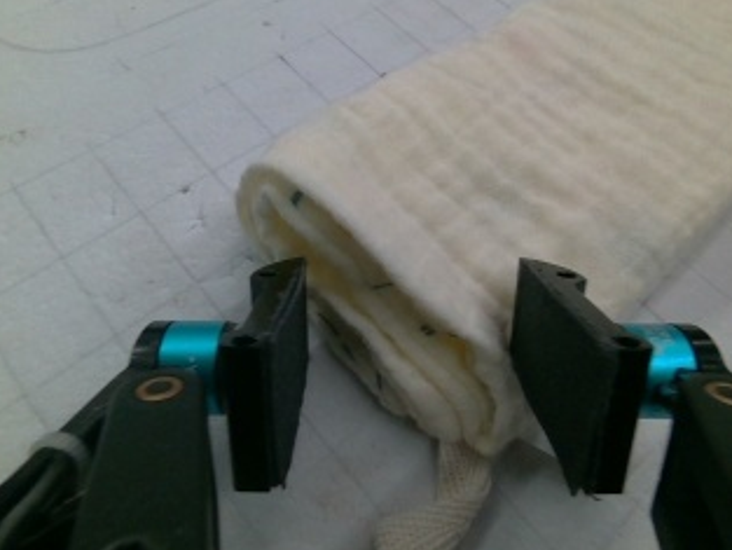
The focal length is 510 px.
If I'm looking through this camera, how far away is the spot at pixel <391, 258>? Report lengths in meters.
approx. 0.102 meters
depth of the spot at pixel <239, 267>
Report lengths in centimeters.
approx. 11.6 centimeters
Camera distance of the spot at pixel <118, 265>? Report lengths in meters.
approx. 0.113 meters
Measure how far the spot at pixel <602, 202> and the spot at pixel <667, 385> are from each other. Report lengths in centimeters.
approx. 5.5 centimeters
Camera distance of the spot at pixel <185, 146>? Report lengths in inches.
approx. 5.1 inches
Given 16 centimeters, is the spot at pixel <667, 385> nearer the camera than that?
yes
